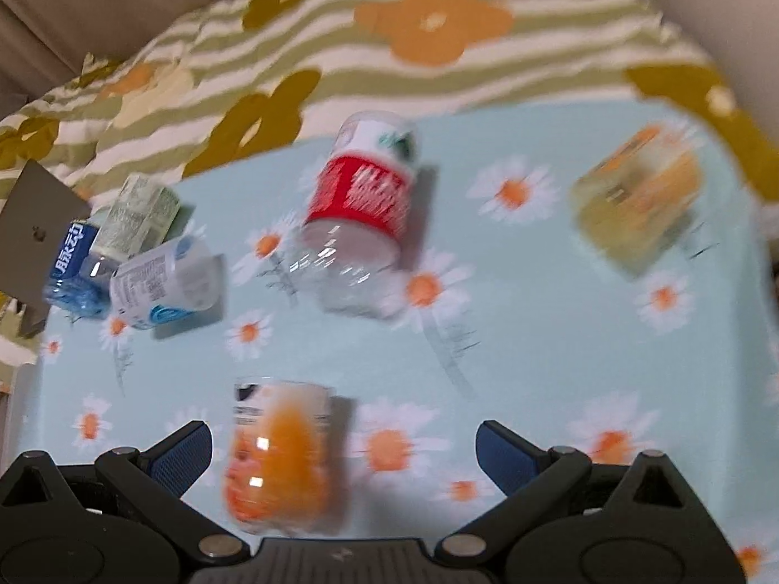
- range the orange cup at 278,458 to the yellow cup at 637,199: 235 mm
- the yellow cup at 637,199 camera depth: 172 mm
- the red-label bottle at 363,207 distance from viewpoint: 228 mm
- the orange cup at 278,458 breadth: 52 mm
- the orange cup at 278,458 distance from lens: 204 mm
